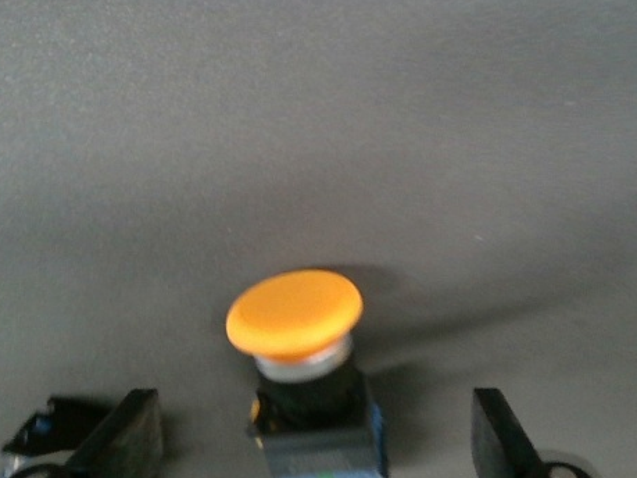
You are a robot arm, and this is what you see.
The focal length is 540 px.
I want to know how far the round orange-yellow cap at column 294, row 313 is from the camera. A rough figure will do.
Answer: 6in.
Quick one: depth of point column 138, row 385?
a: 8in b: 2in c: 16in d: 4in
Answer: a: 8in
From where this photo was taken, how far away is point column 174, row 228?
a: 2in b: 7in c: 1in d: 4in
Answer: b: 7in
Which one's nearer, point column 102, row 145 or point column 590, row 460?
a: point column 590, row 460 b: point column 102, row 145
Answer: b: point column 102, row 145
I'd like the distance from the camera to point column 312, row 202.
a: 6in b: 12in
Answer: a: 6in
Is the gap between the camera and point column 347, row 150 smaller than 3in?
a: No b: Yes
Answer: a: No
